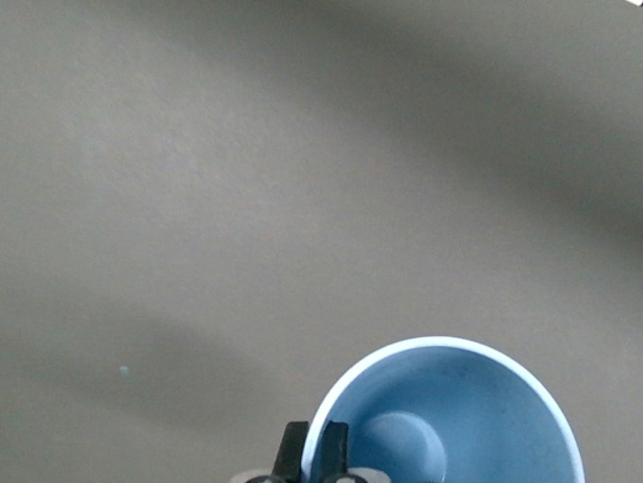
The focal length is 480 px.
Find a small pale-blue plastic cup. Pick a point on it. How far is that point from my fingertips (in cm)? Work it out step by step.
Where the fingertips would meet: pixel (318, 471), depth ≈ 16.4 cm
Small pale-blue plastic cup: pixel (438, 409), depth ≈ 19.3 cm
Ahead = object depth - fingertip depth = 19.3 - 16.4 = 2.9 cm
Right of the fingertips ≈ 4.7 cm
Down from the fingertips ≈ -1.4 cm
Straight-line distance = sqrt(ahead^2 + right^2 + down^2) = sqrt(2.9^2 + 4.7^2 + (-1.4)^2) = 5.7 cm
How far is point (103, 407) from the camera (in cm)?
39.7
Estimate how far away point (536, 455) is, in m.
0.151
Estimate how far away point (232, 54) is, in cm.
40.8
